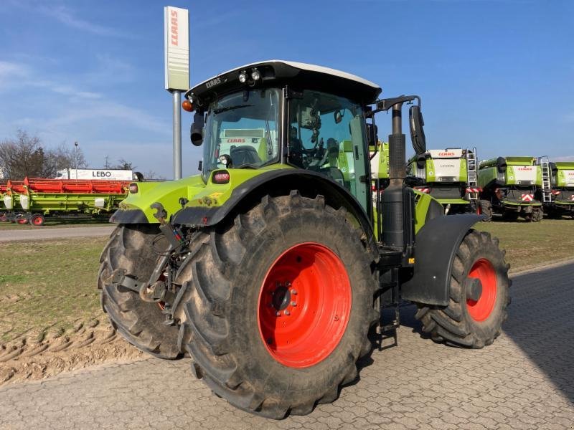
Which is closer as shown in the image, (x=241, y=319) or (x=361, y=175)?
(x=241, y=319)

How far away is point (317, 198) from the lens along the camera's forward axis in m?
3.28

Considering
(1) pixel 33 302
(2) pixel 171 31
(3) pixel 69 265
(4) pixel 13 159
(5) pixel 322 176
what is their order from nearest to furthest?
(5) pixel 322 176
(1) pixel 33 302
(3) pixel 69 265
(2) pixel 171 31
(4) pixel 13 159

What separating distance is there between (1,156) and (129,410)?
49608 mm

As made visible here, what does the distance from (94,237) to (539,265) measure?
12.8 meters

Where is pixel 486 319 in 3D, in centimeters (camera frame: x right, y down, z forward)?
(205, 107, 461)

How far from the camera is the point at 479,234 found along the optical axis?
4613mm

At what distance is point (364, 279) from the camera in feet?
11.3

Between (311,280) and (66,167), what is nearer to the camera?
(311,280)

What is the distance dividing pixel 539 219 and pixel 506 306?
21.8m

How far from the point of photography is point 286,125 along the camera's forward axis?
356cm

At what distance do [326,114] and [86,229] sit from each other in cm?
1712

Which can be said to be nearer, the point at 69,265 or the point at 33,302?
the point at 33,302

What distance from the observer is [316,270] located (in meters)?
3.49

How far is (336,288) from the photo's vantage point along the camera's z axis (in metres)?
3.46

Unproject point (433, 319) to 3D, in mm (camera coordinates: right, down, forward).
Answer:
(1385, 985, 4246)

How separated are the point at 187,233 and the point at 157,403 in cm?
125

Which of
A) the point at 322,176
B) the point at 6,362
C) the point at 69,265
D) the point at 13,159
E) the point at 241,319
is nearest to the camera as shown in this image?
the point at 241,319

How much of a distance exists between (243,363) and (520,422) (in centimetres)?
188

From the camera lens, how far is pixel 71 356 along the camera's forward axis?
4.00 metres

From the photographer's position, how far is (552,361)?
4.04 metres

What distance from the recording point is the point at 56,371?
3.73 metres

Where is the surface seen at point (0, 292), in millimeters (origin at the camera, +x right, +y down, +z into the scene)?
(-4142, 1115, 6500)
